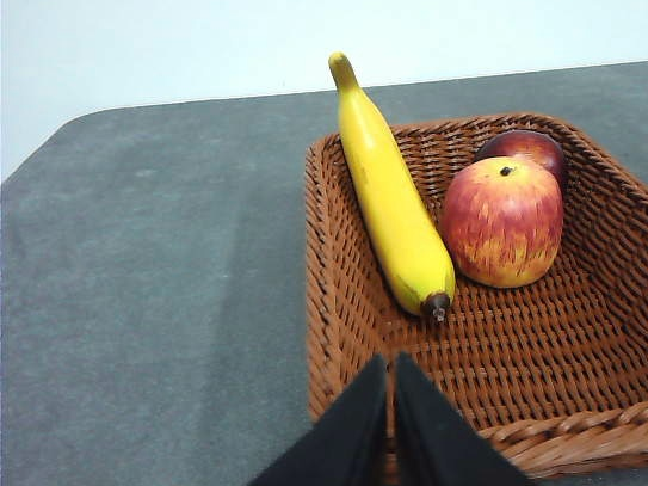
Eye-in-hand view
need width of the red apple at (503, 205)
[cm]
Around 6.9 cm
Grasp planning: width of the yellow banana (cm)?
Around 3.5 cm
